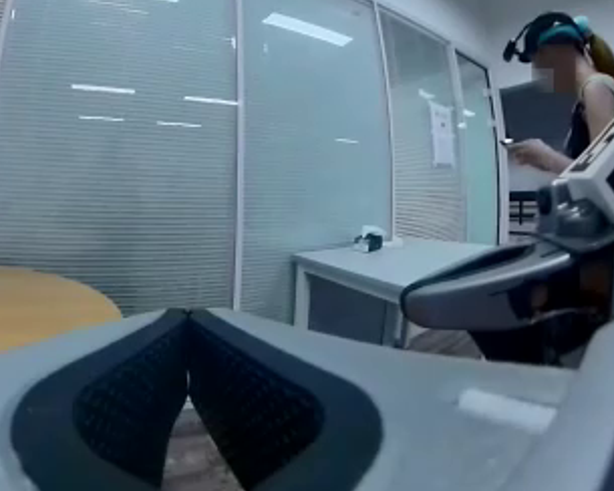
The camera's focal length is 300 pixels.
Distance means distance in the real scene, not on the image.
Straight-line distance, pixel 242,234 to pixel 375,262: 0.6 meters.
The distance from the camera to pixel 355,31 comes out to 1.8 meters.
In this image, the depth of pixel 256,11 is roughly 1.3 meters.
In this image, the depth of pixel 375,262 is roughly 1.5 meters.
The distance of pixel 268,166 from pixel 41,133 is about 1.0 meters.
From the look of it, pixel 242,234 is 1.4 meters from the camera.
Relative to the camera, pixel 268,166 sits at a depth of 1.5 meters.
Straight-line distance, pixel 355,31 to pixel 198,290: 1.9 meters.
